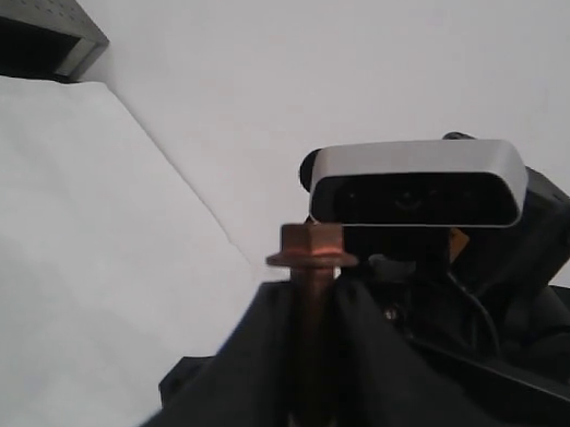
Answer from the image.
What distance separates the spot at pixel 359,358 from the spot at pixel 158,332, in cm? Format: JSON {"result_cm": 48.8}
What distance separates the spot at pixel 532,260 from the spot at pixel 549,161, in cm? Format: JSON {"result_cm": 55.4}
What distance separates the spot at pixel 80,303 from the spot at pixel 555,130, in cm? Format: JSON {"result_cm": 55.8}
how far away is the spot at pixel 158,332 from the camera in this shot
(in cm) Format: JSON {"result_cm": 54.5}
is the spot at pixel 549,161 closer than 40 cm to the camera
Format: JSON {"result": false}
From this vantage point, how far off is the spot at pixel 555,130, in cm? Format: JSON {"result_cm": 64.1}
